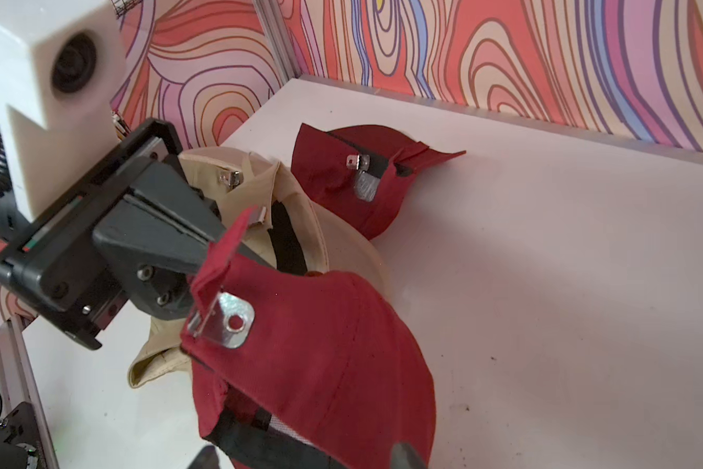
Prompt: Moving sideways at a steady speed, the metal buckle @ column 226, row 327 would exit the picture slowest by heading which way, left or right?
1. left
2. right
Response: 2

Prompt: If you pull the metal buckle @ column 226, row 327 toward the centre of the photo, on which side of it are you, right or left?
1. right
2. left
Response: 1

